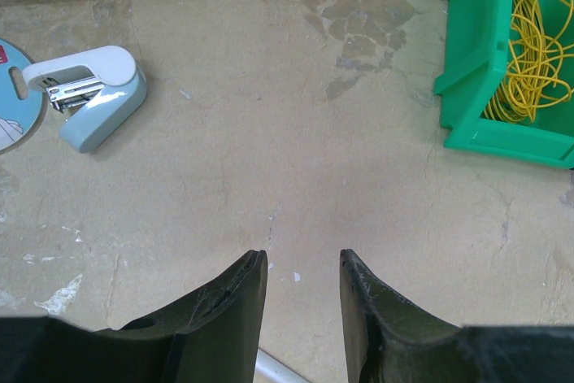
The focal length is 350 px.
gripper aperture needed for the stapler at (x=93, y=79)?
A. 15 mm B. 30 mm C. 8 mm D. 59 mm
D
